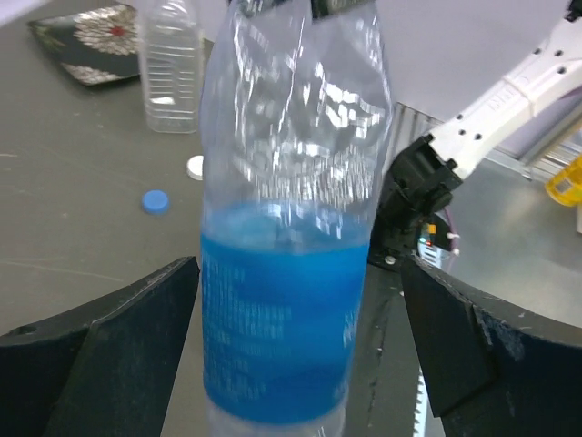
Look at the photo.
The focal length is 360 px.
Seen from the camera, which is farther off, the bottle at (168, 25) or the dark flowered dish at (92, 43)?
The dark flowered dish.
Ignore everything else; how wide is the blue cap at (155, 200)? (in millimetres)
Close to 34 mm.
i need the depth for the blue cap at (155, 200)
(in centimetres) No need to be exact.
That's 48 cm.
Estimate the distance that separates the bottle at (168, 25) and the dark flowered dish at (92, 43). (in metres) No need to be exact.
About 0.30 m.
